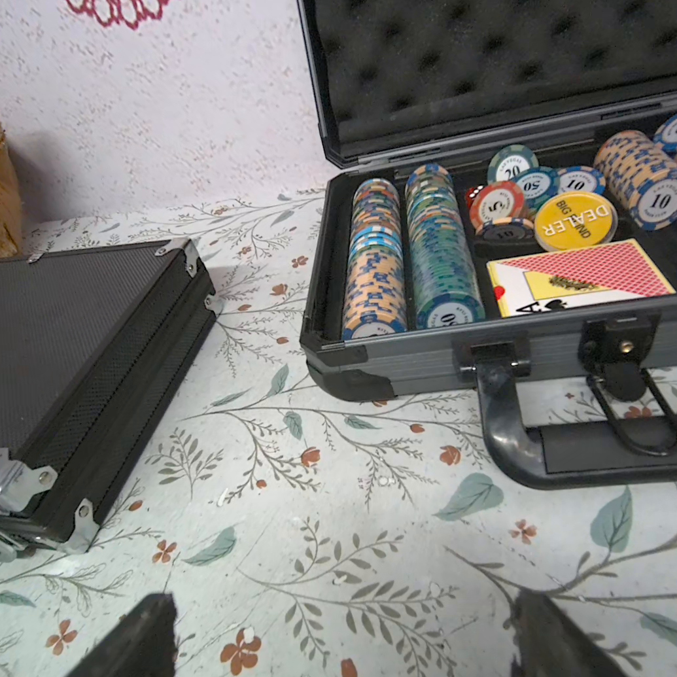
How far into the scene is the yellow button, counting from the camera?
A: 14 cm
B: 66 cm
C: 30 cm
D: 6 cm

C: 30 cm

Gripper-to-yellow button alignment offset, please.
A: right by 15 cm; down by 4 cm
B: right by 15 cm; up by 4 cm
C: left by 15 cm; up by 4 cm
D: left by 15 cm; down by 4 cm

B: right by 15 cm; up by 4 cm

